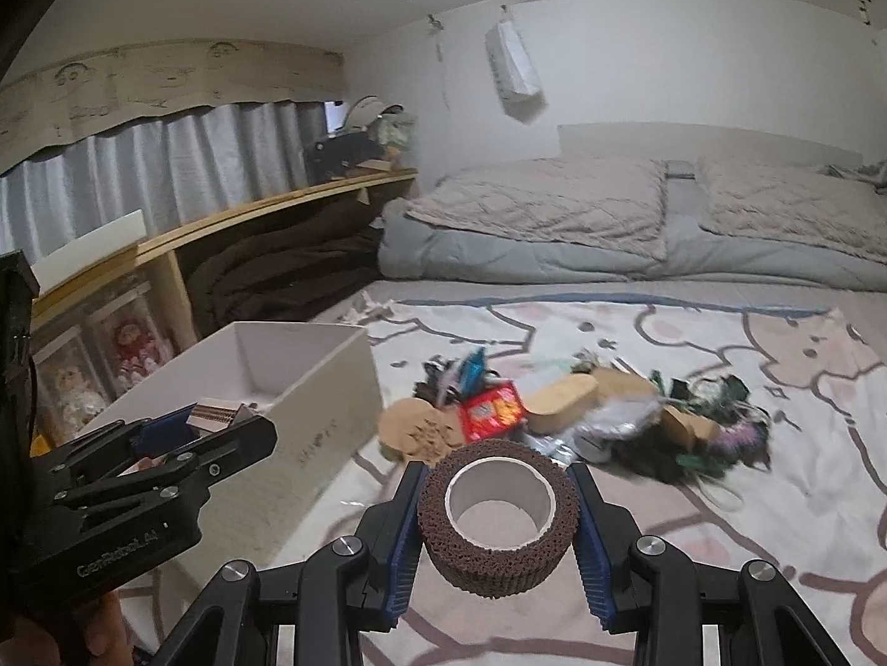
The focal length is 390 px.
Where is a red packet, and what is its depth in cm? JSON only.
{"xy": [493, 411], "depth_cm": 38.7}
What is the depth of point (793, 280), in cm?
70.7
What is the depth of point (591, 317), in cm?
60.0
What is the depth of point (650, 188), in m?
0.91
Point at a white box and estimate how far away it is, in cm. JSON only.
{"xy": [280, 354], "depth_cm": 46.8}
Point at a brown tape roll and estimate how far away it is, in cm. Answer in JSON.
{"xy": [486, 470], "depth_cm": 10.9}
